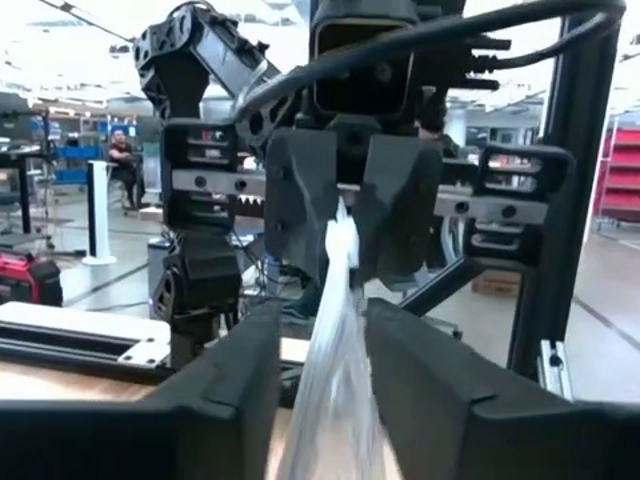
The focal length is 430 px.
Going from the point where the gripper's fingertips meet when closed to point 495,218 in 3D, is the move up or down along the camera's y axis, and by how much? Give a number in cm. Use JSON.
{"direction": "up", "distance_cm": 3.0}

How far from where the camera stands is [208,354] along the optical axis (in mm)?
73

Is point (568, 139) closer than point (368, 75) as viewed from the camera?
No

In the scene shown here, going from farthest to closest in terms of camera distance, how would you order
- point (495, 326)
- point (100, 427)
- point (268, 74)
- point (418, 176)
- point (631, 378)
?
point (495, 326)
point (631, 378)
point (268, 74)
point (418, 176)
point (100, 427)

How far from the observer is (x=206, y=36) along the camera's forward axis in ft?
1.334

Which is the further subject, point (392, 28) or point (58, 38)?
point (58, 38)

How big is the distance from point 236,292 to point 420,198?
345 mm

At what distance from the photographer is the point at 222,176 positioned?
20.8cm

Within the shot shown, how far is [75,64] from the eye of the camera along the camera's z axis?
421.0 cm

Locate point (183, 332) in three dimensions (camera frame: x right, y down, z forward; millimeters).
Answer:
(-157, 106, 483)

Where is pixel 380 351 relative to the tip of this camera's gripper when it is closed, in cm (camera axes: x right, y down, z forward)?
(1.3, 0.6, -0.9)

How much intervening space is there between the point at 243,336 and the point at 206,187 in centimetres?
14.3

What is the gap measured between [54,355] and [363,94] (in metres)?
0.515

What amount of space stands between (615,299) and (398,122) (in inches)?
155.31

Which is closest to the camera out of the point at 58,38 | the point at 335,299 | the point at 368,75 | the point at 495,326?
the point at 335,299

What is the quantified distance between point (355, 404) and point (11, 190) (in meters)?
4.992

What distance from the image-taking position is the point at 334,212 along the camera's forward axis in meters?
0.155

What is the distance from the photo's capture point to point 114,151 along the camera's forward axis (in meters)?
4.234

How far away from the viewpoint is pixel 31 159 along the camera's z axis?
3987mm

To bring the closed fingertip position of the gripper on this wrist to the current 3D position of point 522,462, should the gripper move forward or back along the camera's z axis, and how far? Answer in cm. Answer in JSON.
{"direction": "back", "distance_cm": 5.7}

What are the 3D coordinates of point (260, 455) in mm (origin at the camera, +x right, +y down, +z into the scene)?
(-10, 38, 74)

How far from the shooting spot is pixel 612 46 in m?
0.361

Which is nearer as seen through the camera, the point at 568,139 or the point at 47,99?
the point at 568,139

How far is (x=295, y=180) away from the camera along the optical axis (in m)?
0.178

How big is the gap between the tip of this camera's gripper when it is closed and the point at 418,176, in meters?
0.088

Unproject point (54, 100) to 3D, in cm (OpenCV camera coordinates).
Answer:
(-272.5, -143.0, 420.6)

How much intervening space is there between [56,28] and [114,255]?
2338mm
